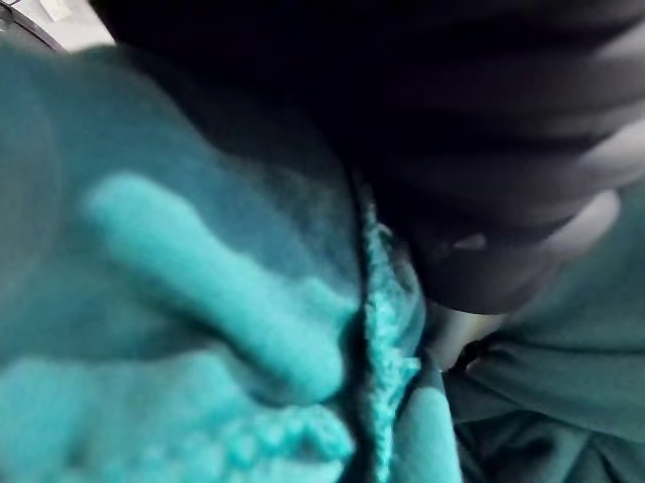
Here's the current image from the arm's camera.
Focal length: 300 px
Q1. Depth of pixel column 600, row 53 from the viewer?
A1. Approx. 5.0 centimeters

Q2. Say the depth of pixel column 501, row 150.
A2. Approx. 5.9 centimeters

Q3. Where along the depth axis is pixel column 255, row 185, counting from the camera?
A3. Approx. 6.8 centimeters

